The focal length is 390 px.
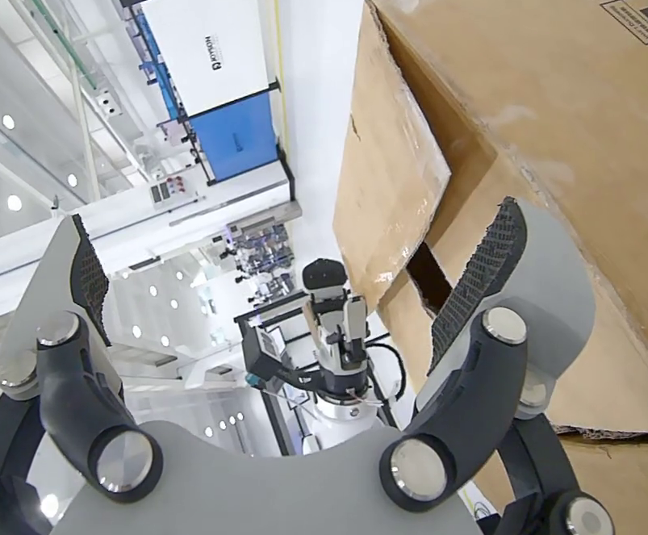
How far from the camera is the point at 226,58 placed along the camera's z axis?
3259 mm

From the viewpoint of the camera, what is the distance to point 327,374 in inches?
19.29

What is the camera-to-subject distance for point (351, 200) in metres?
0.397

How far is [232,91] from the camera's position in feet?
12.017

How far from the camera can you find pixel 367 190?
1.127ft

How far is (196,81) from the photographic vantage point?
3.360 metres

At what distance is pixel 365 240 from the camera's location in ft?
1.361

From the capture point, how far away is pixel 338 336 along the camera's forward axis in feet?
1.565

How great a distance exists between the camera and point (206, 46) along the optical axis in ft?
9.968
